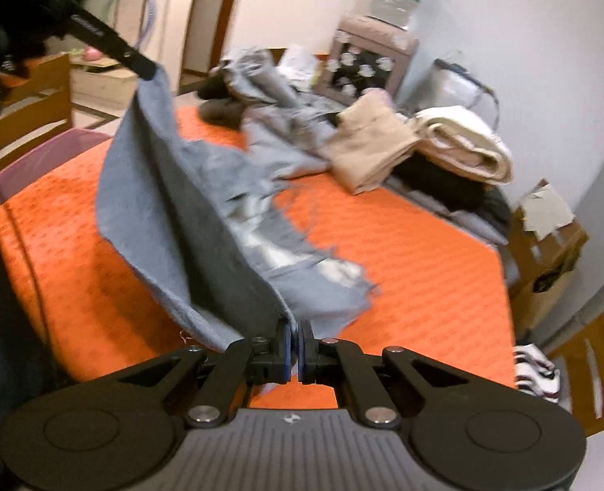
Depth-wise, which is further back, point <53, 327> or point <217, 43>?
point <217, 43>
Of point <111, 304> and point <462, 243>, which has the smaller depth?
point <111, 304>
is point <77, 358> nearer to camera compared to point <458, 314>
(Y/N)
Y
How far does the camera sit from point <177, 31>? Report lengths in millimetres. Number only.
2213
How far from point <217, 43> is point <458, 314>? Report lengths in millimetres. Number only.
3747
How far is point <53, 327> from point <77, 358>? Report lengths in millimetres. Number only.
45
Find the real distance, not the image one, between point <177, 31> and point <462, 243>. Report lengths in millimetres. Number only.
3118
